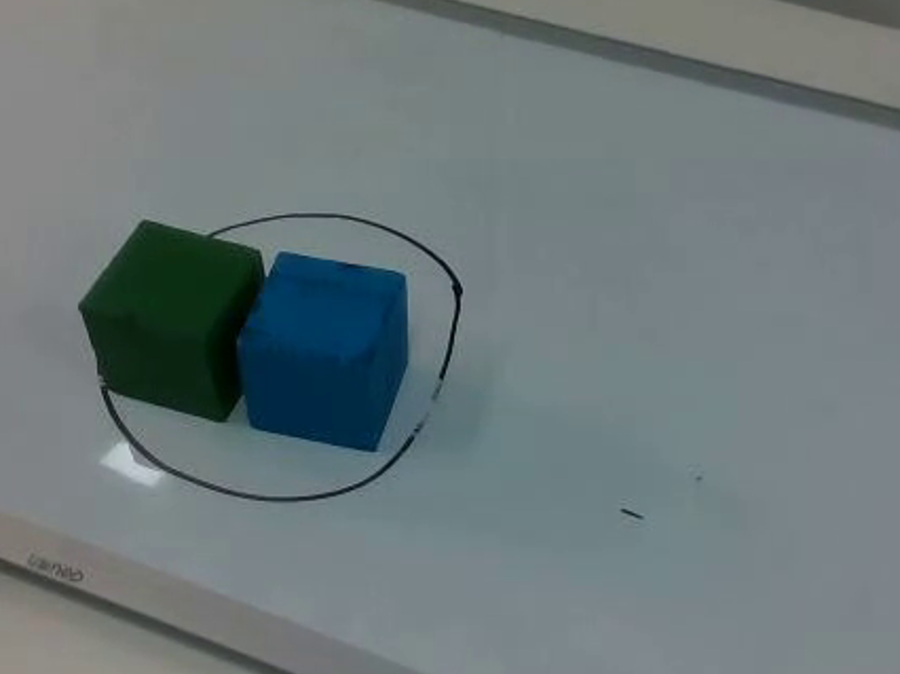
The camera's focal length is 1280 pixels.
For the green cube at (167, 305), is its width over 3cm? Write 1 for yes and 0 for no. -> 1
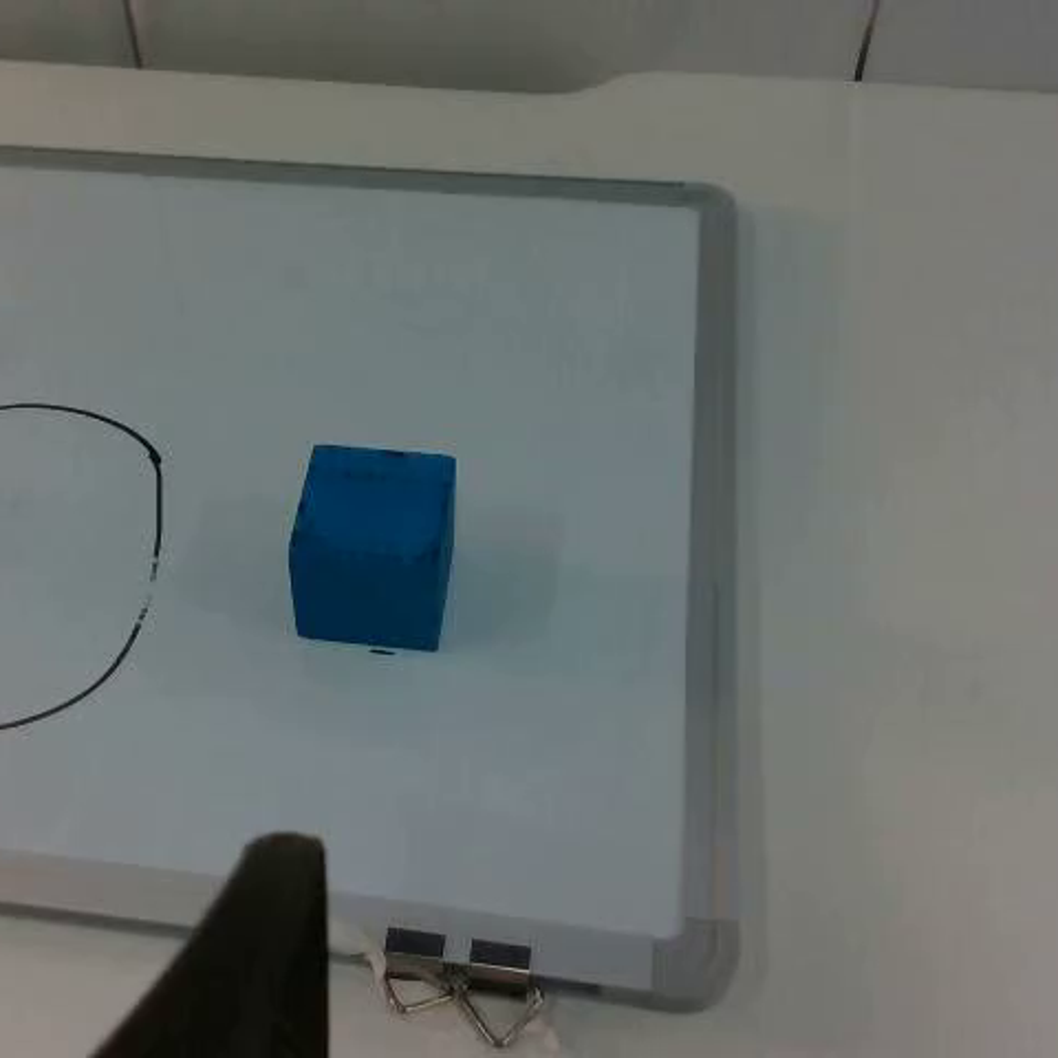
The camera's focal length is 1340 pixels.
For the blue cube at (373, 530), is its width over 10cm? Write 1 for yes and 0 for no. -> 0
